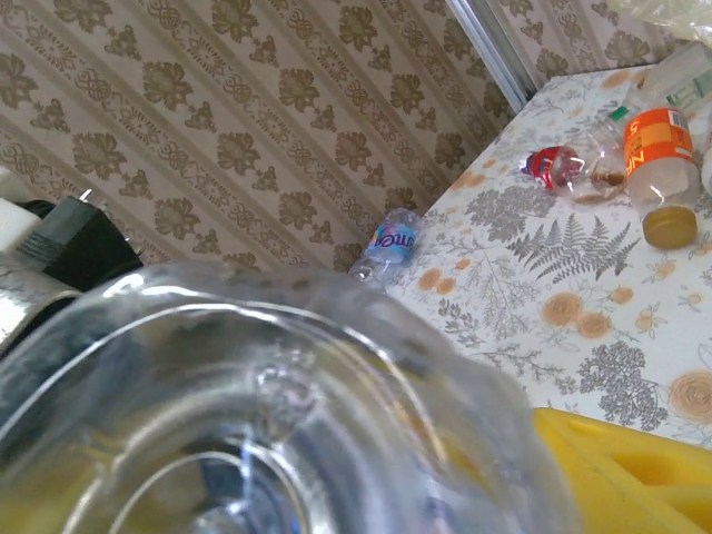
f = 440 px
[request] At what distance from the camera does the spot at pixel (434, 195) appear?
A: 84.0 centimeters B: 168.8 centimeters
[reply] A: 84.0 centimeters
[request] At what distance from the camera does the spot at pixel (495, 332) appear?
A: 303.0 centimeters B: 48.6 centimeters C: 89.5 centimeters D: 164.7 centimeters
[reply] B: 48.6 centimeters
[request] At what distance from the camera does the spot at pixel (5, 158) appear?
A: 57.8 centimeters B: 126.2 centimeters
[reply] A: 57.8 centimeters
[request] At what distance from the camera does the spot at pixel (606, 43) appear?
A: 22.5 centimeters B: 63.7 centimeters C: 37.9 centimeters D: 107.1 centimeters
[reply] B: 63.7 centimeters
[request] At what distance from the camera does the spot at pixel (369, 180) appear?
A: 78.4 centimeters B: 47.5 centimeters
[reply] A: 78.4 centimeters
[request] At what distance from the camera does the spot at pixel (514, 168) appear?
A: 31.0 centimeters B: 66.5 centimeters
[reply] B: 66.5 centimeters
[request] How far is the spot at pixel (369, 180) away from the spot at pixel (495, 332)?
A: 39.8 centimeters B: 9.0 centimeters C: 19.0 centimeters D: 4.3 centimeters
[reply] A: 39.8 centimeters
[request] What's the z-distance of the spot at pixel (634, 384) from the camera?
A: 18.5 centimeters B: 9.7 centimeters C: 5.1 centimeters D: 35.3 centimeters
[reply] D: 35.3 centimeters
